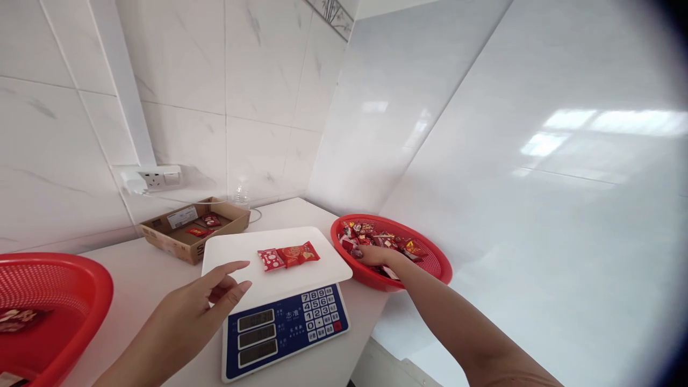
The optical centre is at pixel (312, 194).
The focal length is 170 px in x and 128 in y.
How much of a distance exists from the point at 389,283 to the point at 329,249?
169 mm

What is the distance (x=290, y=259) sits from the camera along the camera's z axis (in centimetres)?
37.8

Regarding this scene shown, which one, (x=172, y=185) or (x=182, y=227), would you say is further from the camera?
(x=182, y=227)

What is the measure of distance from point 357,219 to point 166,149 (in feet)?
2.055

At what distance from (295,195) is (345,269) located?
59.3 cm

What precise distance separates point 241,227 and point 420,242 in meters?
0.586

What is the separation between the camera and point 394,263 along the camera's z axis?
1.156 feet

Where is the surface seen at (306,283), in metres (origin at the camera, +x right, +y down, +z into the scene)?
(-0.011, 0.231, 0.333)

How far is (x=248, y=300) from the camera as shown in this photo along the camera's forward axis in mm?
284

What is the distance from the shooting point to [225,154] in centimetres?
53.3

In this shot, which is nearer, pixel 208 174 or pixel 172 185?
pixel 172 185

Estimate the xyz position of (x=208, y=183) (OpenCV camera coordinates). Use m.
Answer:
(-0.337, -0.045, 0.553)

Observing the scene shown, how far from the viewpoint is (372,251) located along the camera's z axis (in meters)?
0.396

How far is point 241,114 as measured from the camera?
50.0 centimetres

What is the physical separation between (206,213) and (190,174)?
184mm

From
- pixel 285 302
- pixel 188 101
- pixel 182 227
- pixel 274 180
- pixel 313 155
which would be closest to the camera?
pixel 285 302

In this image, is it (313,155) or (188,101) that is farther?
(313,155)

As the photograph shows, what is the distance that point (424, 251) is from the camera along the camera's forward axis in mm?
531

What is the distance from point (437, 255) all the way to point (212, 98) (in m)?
0.846

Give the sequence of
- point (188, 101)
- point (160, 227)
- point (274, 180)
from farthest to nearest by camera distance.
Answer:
1. point (274, 180)
2. point (160, 227)
3. point (188, 101)

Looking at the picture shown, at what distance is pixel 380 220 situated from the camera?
2.046ft

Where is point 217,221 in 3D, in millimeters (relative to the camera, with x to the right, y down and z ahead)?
(-312, 121, 564)

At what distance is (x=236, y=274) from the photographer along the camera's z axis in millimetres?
327
